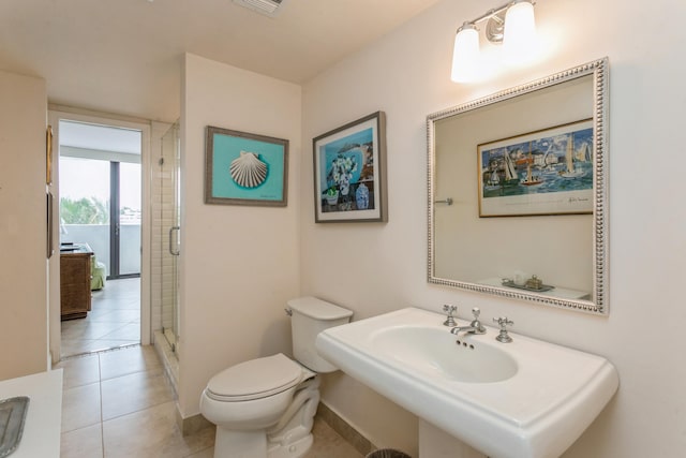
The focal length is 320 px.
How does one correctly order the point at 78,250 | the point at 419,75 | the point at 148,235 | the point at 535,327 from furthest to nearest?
the point at 78,250, the point at 148,235, the point at 419,75, the point at 535,327

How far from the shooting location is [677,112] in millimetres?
828

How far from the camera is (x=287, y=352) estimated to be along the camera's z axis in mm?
2271

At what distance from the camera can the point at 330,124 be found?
6.63 feet

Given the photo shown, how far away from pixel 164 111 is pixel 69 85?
0.66 meters

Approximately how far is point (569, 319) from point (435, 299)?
19.9 inches

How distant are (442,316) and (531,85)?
92cm

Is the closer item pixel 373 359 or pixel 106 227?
pixel 373 359

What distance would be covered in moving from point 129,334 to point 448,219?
11.9 ft

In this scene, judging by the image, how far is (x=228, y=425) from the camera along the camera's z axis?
147cm

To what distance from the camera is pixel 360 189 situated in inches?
69.1

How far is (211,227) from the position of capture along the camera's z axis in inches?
76.8

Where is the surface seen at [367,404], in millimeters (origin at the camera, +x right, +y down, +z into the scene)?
(130, 951, 1740)

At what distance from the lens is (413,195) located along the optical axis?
1512 millimetres

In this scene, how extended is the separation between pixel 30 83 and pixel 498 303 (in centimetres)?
311

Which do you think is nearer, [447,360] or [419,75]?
[447,360]

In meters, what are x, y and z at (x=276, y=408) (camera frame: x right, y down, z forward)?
(-0.32, 0.85, 1.53)

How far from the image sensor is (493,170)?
1.23m

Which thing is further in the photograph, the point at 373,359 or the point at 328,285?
the point at 328,285

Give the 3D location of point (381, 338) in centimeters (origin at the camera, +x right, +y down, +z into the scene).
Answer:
(14, 40, 119)

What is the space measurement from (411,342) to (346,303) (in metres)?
0.70

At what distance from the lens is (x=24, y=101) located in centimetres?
215

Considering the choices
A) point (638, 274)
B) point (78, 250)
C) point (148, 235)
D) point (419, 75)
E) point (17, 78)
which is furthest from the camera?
point (78, 250)
